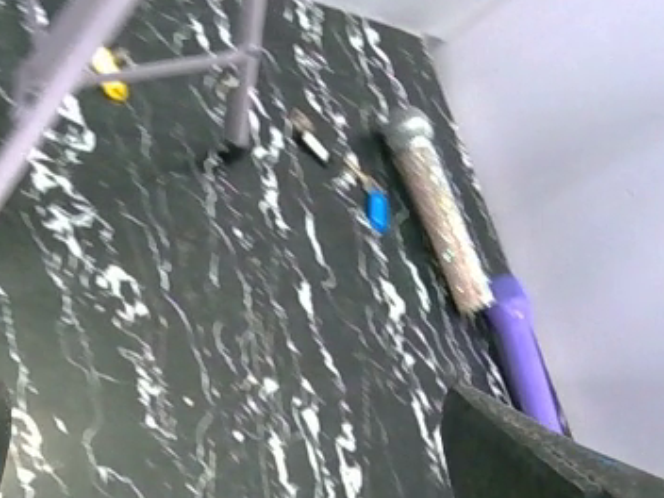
Question: Seen from the camera, which is farther off, point 515,406 or point 234,306?
Answer: Point 515,406.

Question: Could you check which is nearer to the camera, point 319,234 or point 497,229?
Answer: Point 319,234.

Question: Distance of point 229,455 from the lens? Roughly is fine.
Answer: Around 52 cm.

Question: how far away is point 229,455 from point 497,229
Roughly is fine.
Answer: Around 56 cm.

Question: How much distance separates the camera from point 215,310? Roughly is fine.
Answer: Around 57 cm.

